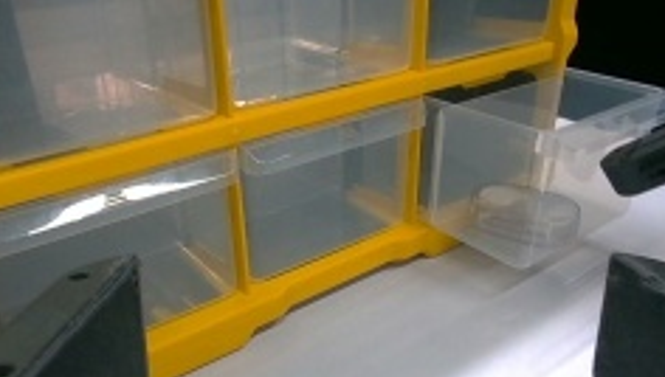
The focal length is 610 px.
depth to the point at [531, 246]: 318 mm.
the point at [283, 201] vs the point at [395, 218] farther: The point at [395, 218].
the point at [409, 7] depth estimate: 329 mm.
